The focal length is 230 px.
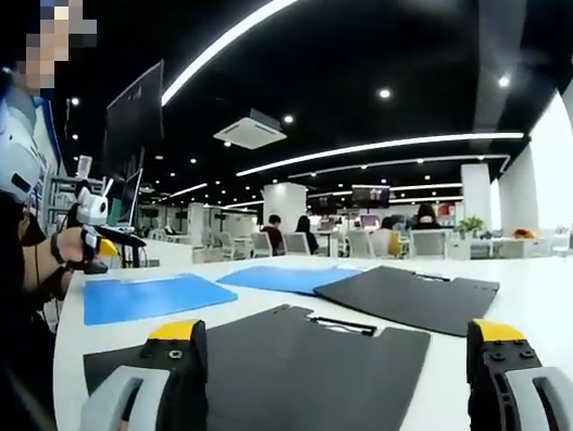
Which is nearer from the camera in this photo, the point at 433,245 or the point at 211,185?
the point at 433,245

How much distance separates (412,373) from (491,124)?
4.987 m

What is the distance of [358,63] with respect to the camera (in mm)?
2420

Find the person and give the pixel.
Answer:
(16, 209)

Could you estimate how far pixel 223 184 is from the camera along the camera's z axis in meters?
6.362

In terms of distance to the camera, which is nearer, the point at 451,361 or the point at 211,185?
the point at 451,361

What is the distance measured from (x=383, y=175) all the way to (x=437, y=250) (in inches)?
168.09

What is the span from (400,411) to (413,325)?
18.0 cm

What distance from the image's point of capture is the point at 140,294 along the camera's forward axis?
40.7 cm

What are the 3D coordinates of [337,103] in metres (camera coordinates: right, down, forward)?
(0.768, -1.843, 3.397)

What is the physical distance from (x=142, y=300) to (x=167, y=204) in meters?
7.106

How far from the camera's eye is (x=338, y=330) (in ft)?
0.876

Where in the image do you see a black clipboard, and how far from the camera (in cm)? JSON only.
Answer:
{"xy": [298, 376], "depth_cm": 17.2}

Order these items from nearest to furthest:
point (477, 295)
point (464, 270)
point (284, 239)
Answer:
point (477, 295) < point (464, 270) < point (284, 239)

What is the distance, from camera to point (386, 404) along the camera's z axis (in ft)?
0.383

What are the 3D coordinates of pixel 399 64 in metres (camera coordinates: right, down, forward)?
(1.357, -2.016, 2.266)

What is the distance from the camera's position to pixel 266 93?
126.37 inches

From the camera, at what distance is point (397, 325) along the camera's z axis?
0.273 metres

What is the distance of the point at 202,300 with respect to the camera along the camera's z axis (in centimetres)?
41.4
